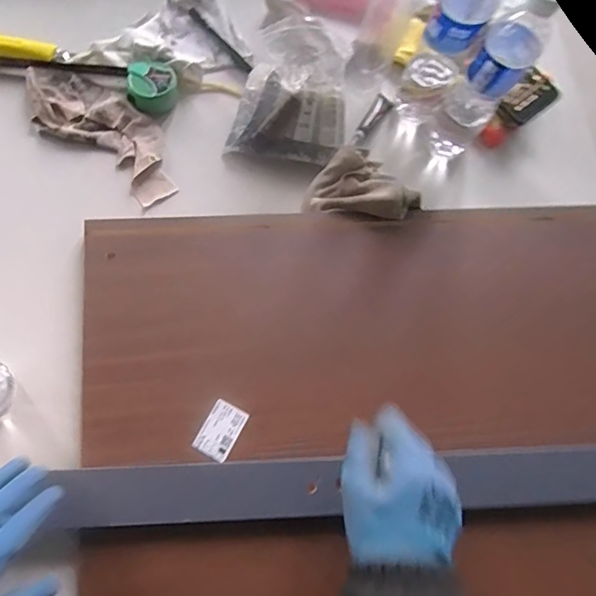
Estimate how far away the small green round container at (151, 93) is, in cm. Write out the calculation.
Endpoints: (152, 61), (152, 117)
True size ~ 7.5 cm
Apparent size = 117 - 61 = 56 px
Focal length ~ 480 px
Depth = focal length * true size / apparent size = 480 * 7.5 / 56 = 64.3 cm
